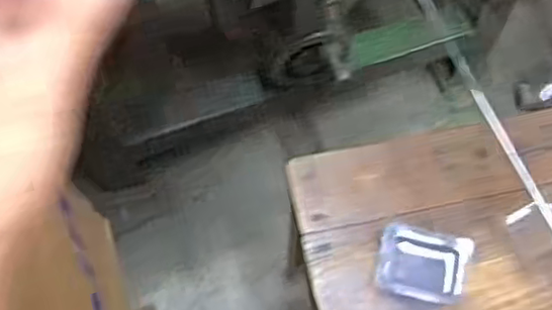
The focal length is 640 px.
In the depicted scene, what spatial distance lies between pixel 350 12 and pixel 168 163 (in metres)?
0.42

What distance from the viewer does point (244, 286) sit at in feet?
3.64

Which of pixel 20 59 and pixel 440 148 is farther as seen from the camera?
pixel 440 148

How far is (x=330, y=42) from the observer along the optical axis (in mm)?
893

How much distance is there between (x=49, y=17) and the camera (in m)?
0.23

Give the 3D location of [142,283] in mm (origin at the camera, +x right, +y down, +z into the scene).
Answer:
(-225, 216, 1079)

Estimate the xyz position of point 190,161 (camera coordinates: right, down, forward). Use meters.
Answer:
(-0.154, 0.011, 1.163)

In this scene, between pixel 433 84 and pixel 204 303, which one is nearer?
pixel 204 303

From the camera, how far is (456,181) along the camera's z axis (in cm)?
65.4

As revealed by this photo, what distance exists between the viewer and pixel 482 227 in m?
0.63

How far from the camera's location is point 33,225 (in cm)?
22.4

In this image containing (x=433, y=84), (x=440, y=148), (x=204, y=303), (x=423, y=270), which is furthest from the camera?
(x=433, y=84)

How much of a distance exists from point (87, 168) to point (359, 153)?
584 millimetres

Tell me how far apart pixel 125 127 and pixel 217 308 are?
1.115 ft

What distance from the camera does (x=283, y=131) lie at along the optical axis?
1.20 meters

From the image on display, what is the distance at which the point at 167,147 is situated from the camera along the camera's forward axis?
1147 mm

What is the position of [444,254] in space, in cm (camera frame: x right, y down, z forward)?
(16.3, 9.7, 60.9)

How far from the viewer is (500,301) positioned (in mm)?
621

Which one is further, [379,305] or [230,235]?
[230,235]

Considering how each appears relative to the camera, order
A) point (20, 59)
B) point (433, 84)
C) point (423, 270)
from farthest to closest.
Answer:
point (433, 84)
point (423, 270)
point (20, 59)

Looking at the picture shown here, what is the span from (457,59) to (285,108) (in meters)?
0.33

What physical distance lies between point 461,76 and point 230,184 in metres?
0.48

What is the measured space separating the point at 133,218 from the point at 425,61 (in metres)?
0.61
